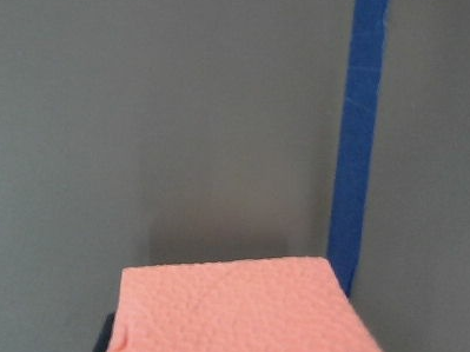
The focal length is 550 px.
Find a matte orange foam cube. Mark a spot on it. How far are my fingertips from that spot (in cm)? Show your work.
Where the fingertips would meet: at (228, 341), depth ~ 16.0 cm
Matte orange foam cube: at (244, 341), depth ~ 11.8 cm
Forward = object depth - fingertip depth = 11.8 - 16.0 = -4.2 cm
Right of the fingertips ~ 0.0 cm
Down from the fingertips ~ -1.5 cm
Total distance = sqrt(forward**2 + right**2 + down**2) = sqrt((-4.2)**2 + 0.0**2 + (-1.5)**2) = 4.5 cm
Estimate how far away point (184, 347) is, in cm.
11.8
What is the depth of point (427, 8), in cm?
15.9
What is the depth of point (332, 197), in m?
0.17
